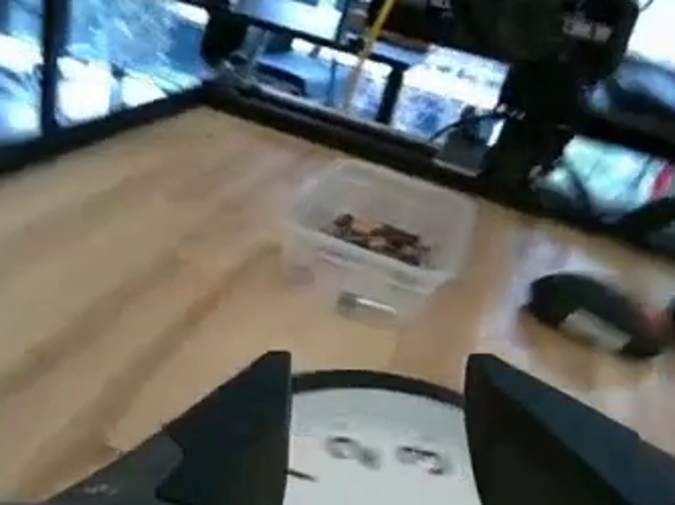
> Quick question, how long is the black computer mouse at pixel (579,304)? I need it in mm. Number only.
98
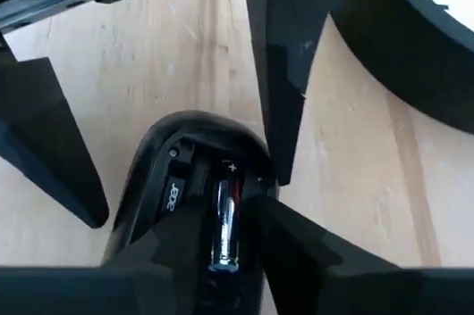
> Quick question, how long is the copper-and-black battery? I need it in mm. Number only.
35
